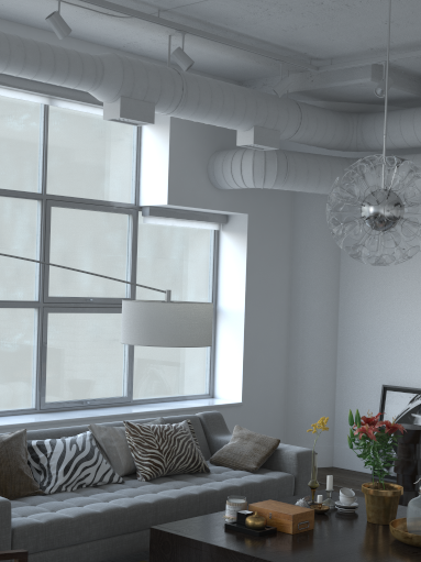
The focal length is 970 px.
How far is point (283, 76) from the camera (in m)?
6.796
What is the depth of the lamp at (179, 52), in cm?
612.3
